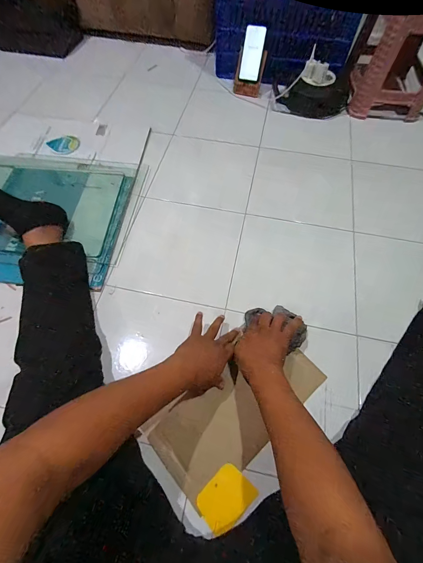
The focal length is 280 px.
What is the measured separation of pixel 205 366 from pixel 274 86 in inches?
38.57

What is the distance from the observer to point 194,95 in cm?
101.9

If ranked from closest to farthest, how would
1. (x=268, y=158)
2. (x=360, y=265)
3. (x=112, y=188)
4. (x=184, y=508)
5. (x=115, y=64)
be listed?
(x=184, y=508)
(x=360, y=265)
(x=112, y=188)
(x=268, y=158)
(x=115, y=64)

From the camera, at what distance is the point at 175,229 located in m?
0.764

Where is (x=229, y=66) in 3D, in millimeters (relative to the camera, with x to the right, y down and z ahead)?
(65, -784, 1016)

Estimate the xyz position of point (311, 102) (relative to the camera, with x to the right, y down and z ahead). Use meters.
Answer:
(0.343, -0.617, 0.959)

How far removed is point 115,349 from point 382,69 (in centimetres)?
113.0

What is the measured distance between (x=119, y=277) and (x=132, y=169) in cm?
35.2

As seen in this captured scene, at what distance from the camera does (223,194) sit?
82.3 centimetres

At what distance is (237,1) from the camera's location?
891 mm

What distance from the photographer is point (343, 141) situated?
950 mm

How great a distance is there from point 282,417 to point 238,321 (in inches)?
9.77

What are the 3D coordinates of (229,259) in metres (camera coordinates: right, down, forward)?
(0.047, -0.059, 0.737)

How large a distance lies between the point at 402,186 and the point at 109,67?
1.090 m

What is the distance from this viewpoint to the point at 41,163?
2.730ft

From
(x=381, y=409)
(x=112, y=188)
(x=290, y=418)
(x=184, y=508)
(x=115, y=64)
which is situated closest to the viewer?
(x=290, y=418)

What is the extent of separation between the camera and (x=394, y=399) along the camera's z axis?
527 mm

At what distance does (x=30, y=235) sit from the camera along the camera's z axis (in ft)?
2.074

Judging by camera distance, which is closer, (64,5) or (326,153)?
(326,153)

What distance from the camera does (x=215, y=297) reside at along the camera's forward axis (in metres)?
0.709

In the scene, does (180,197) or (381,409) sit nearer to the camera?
(381,409)

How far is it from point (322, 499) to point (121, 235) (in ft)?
2.175

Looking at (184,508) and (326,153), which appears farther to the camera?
(326,153)
